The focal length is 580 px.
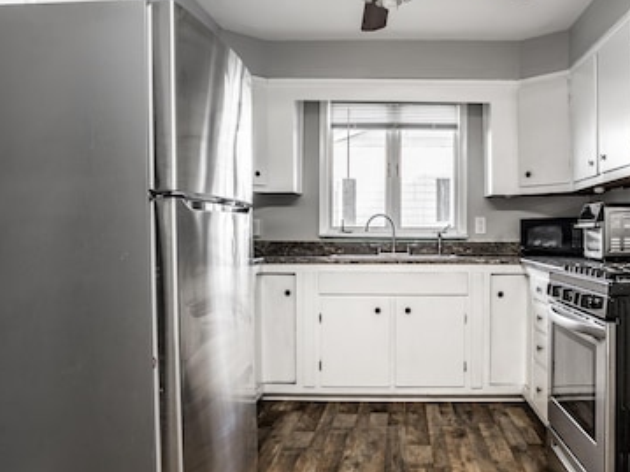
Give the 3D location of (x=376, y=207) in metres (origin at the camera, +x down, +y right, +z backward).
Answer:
(-0.21, 0.47, -4.27)

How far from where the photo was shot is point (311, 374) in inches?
143

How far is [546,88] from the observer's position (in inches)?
145

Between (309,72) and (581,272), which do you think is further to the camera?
(309,72)

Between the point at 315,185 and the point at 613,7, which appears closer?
the point at 613,7

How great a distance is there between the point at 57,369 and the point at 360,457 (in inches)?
59.4

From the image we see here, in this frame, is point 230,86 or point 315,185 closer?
point 230,86

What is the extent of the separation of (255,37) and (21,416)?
298cm

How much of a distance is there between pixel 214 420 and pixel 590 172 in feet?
8.16

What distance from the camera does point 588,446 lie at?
6.18 feet

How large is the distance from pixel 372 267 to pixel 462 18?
1635 mm

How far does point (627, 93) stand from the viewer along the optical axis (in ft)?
8.67

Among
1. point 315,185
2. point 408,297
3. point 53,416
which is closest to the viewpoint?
point 53,416

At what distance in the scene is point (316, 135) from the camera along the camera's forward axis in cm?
430

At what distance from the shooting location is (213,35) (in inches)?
75.0

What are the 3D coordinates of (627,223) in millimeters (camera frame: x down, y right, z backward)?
(-66, 1648, -2863)

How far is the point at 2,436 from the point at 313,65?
3019mm

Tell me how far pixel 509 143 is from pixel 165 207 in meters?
2.82

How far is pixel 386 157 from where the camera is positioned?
14.0ft

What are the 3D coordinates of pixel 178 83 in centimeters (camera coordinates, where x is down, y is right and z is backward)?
(-43, -37, -167)

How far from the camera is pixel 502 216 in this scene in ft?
13.5

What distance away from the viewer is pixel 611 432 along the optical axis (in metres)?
1.73

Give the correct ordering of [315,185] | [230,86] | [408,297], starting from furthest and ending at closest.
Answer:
[315,185] > [408,297] > [230,86]
